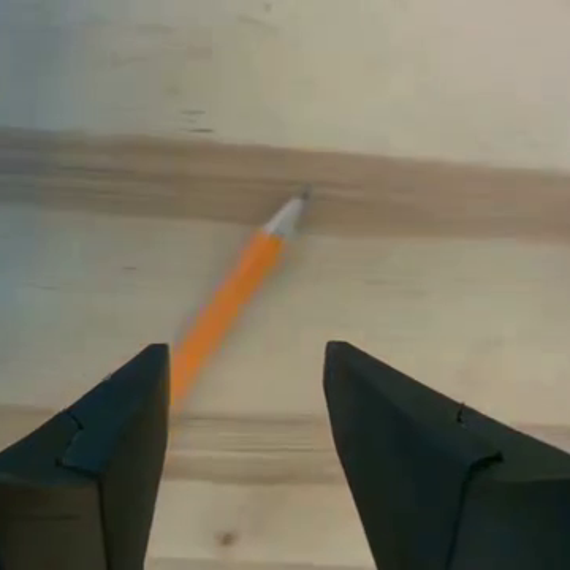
(1) How far should I advance the hand so its fingertips are level with the orange pencil at (233, 296) in cm? Return JSON.
Solution: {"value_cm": 2.9}
(2) To get my fingers lined up with the orange pencil at (233, 296), which way and how far do I move sideways in cm? Return JSON. Positive means right.
Solution: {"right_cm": -0.5}
